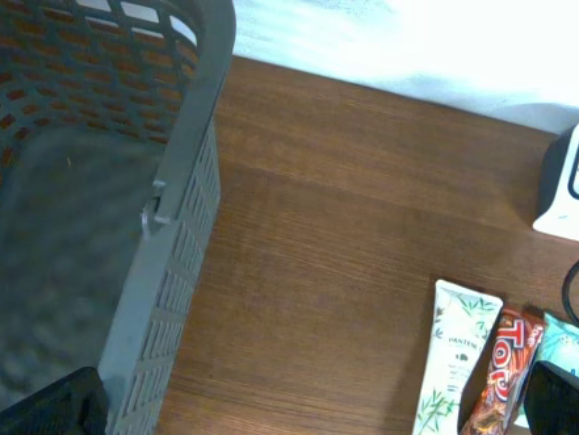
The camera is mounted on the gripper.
### how far do I still have to push forward to be even with the red foil packet
It's 311 millimetres.

### What direction, left or right, puts the gripper in line with the red foil packet?
The answer is right.

